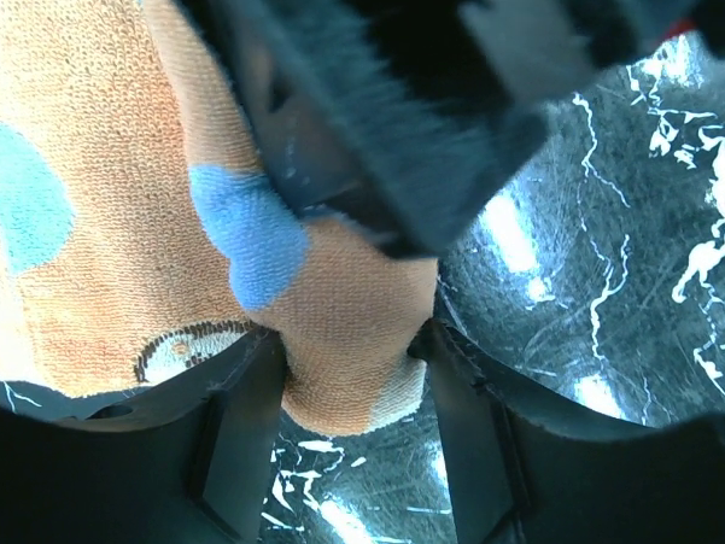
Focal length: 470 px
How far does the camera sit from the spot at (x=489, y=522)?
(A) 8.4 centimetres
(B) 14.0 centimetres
A
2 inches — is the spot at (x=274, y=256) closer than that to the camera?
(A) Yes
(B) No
B
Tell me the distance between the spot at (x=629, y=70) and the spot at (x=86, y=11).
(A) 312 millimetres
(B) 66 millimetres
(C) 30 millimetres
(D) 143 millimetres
D
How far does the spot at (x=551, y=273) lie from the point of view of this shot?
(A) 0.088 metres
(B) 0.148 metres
B
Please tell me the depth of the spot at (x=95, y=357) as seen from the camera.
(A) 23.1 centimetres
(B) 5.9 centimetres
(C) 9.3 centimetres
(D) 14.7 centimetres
D
